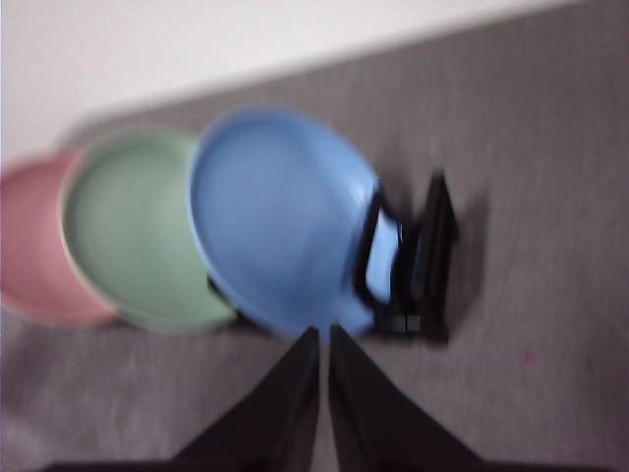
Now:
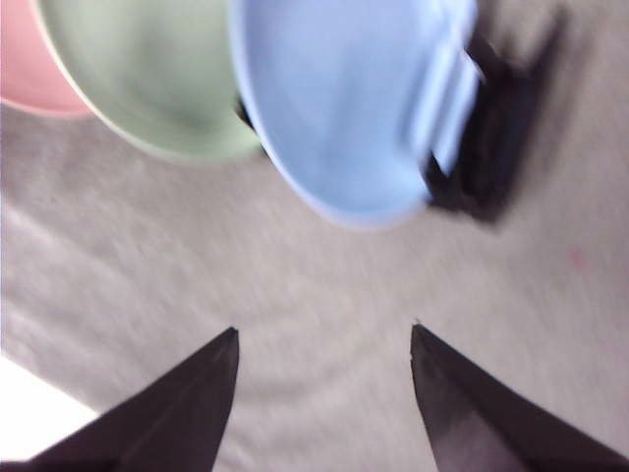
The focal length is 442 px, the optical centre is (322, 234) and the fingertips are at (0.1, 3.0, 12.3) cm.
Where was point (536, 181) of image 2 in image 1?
[471, 302]
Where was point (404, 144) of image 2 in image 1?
[345, 285]
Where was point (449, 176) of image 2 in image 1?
[388, 303]
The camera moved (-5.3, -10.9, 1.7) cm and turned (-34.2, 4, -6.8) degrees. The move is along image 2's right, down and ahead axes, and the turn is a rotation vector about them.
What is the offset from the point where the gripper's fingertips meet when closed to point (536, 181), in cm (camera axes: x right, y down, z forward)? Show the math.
In image 1: (471, 302)
Lens distortion: small
With the camera's turn undone = (471, 302) rotated by (34.2, -4, 6.8) degrees = (454, 43)
Parallax in y = 43 - 181 = -138 px
Pixels from centre = 43 - 234 = -191 px
Depth = (focal length * move down - pixels from centre * move ahead) / parallax = (442 * (-10.9) - (-191) * 1.7) / (-138) = (-4817.8 - (-324.7)) / (-138) = -4493.1 / (-138) = 32.6 cm
Right of the camera: about 15.6 cm
Down from the camera: about -3.9 cm
From the fingertips = (right, down, depth) - fingertips = (15.6, -3.9, 32.6) - (0.1, 3.0, 12.3) = (15.5, -6.9, 20.3) cm
Would closing now pinch that exact spot? no
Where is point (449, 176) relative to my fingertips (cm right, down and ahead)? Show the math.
In image 1: (388, 303)
Lens distortion: small
With the camera's turn undone = (388, 303) rotated by (34.2, -4, 6.8) degrees = (368, 32)
Parallax in y = 32 - 176 = -144 px
Pixels from centre = 32 - 234 = -202 px
Depth = (focal length * move down - pixels from centre * move ahead) / parallax = (442 * (-10.9) - (-202) * 1.7) / (-144) = (-4817.8 - (-343.4)) / (-144) = -4474.4 / (-144) = 31.1 cm
Right of the camera = (x - centre x) * depth / focal length = (449 - 322) * 31.1 / 442 = 8.9 cm
Down from the camera = (y - centre y) * depth / focal length = (176 - 234) * 31.1 / 442 = -4.1 cm
From the fingertips = (right, down, depth) - fingertips = (8.9, -4.1, 31.1) - (0.1, 3.0, 12.3) = (8.8, -7.1, 18.8) cm
Would closing now pinch that exact spot? no
